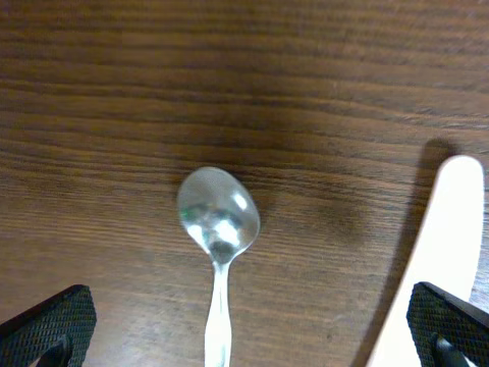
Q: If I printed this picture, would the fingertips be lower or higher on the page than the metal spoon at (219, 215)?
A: lower
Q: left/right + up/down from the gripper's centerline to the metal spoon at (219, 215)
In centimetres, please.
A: 1.0 centimetres left, then 1.5 centimetres up
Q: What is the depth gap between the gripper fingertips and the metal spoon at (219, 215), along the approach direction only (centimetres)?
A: 2.3 centimetres
